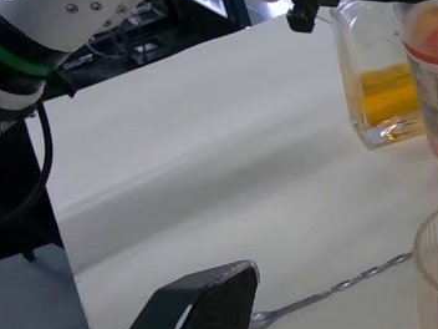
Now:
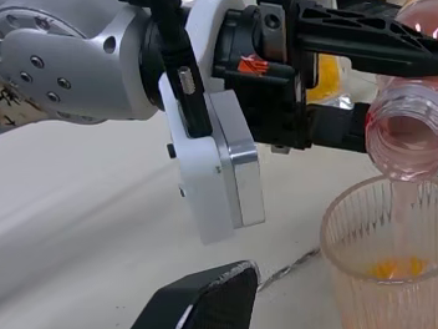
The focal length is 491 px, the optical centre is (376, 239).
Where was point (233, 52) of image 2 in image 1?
moved
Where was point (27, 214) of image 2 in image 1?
[155, 190]
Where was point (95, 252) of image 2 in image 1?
[207, 231]
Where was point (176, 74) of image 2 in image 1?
moved
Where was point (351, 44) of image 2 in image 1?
moved
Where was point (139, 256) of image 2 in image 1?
[245, 239]
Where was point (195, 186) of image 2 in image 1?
moved
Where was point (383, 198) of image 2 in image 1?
out of view
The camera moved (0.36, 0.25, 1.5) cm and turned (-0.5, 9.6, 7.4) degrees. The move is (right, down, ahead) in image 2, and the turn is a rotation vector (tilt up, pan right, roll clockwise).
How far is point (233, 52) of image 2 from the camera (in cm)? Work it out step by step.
In image 1: it moved, so can't triangulate
Depth by eye ≈ 19.9 cm
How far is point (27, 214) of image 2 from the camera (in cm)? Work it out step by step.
In image 1: (155, 190)
Lens distortion: too large to triangulate
Depth by eye ≈ 37.5 cm
